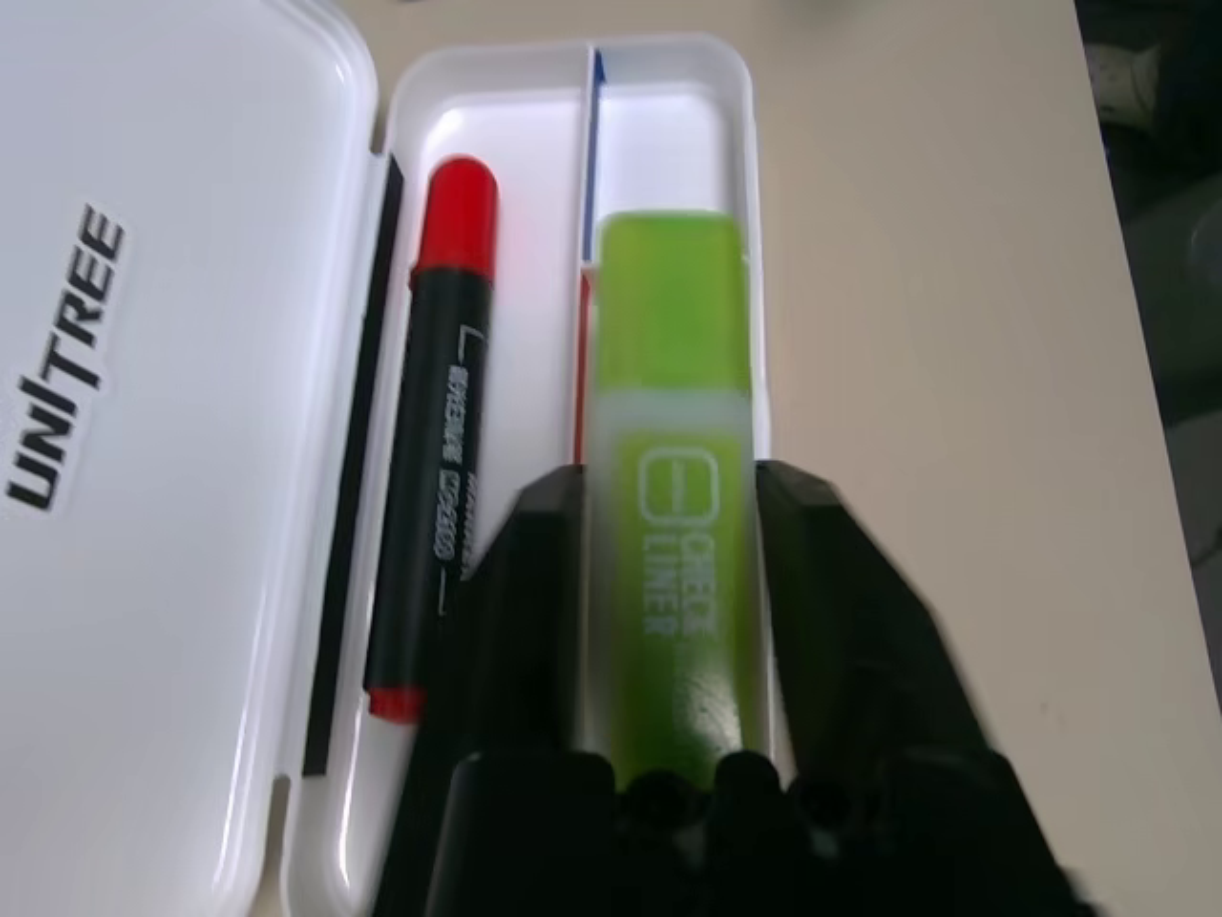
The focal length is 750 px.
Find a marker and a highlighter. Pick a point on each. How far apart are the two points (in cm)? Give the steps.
Marker: pixel (430, 495), depth ≈ 15.1 cm
Highlighter: pixel (673, 602), depth ≈ 10.5 cm
Offset across the image ≈ 4.7 cm
Depth offset = 15.1 − 10.5 = 4.6 cm
Total distance = √(offset across the image² + depth offset²) = √(4.7² + 4.6²) = 6.6 cm
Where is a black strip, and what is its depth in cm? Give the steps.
Position in the image: (379, 277)
Edge pixels: (313, 773), (393, 162)
Span in the image = √((393 − 313)² + (773 − 162)²) = 616 px
Actual span ≈ 14.1 cm
Depth = focal length × actual span / span in the image = 750 × 14.1 / 616 = 17.2 cm
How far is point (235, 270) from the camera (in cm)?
15.4
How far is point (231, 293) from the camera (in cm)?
15.3
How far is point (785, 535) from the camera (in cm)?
10.2
